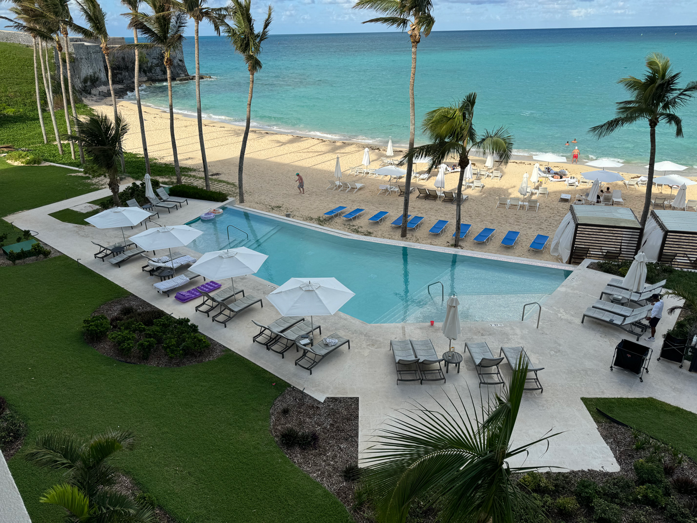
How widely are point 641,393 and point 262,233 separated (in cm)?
1429

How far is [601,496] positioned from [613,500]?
0.17m

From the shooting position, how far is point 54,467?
5.21 meters

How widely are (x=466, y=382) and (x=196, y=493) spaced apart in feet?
19.4

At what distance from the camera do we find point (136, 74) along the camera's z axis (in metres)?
24.1

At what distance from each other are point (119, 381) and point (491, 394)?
26.9 feet

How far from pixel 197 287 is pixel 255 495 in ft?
26.2

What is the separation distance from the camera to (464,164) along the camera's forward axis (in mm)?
17094

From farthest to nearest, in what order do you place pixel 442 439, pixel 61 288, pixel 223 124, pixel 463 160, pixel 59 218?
pixel 223 124 → pixel 59 218 → pixel 463 160 → pixel 61 288 → pixel 442 439

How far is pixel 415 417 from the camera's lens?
9.44m

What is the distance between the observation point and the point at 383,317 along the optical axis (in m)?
13.1

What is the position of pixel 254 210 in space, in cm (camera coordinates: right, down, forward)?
(-447, -244, 2173)

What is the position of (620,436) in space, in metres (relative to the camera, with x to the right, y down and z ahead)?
(5.21, 3.36, 8.80)

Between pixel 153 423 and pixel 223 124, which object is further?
pixel 223 124

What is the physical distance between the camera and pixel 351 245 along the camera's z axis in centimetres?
1817

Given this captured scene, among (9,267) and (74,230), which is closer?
(9,267)

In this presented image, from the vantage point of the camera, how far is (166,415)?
927 centimetres

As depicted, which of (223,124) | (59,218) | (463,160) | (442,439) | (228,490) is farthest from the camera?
(223,124)

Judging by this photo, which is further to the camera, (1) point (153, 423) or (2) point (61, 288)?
(2) point (61, 288)

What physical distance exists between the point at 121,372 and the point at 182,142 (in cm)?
3298

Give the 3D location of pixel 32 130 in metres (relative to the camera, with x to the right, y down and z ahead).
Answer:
(-24.86, -10.31, 36.12)

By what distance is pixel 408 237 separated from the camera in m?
20.0

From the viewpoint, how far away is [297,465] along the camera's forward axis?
8188 mm
